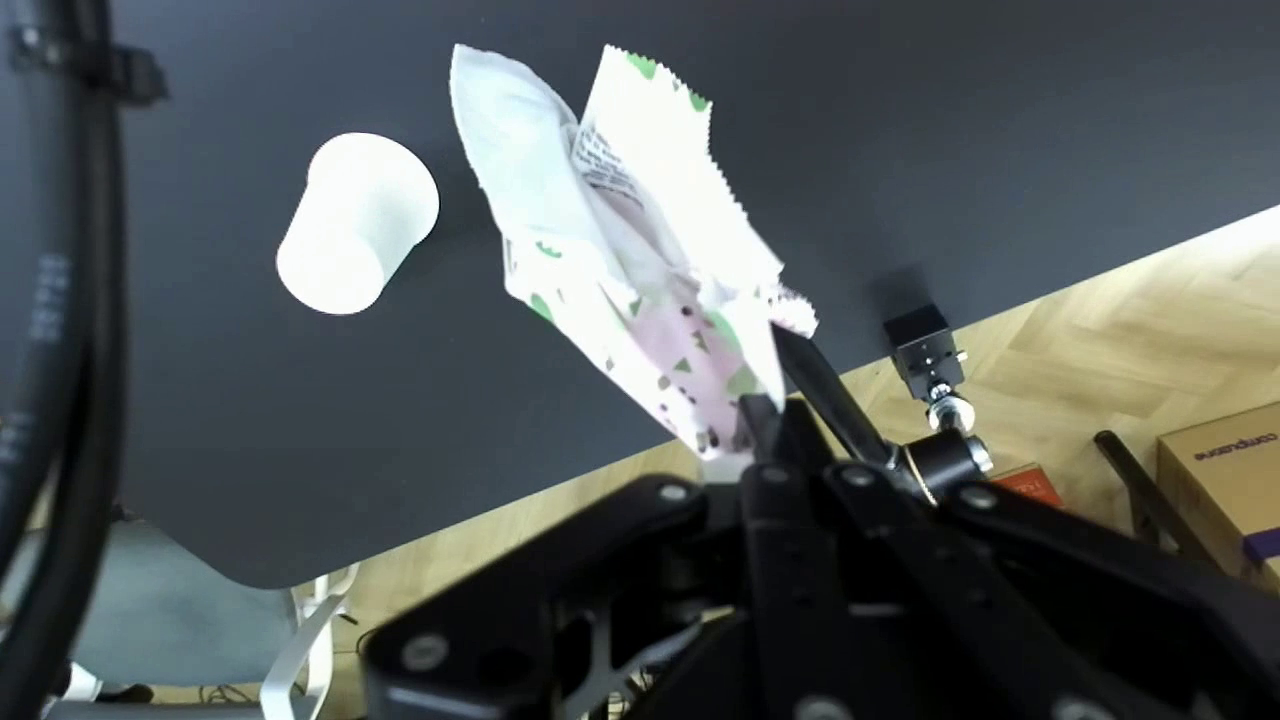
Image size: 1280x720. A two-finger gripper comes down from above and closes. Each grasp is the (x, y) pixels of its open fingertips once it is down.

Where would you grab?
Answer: [[278, 210], [406, 280]]

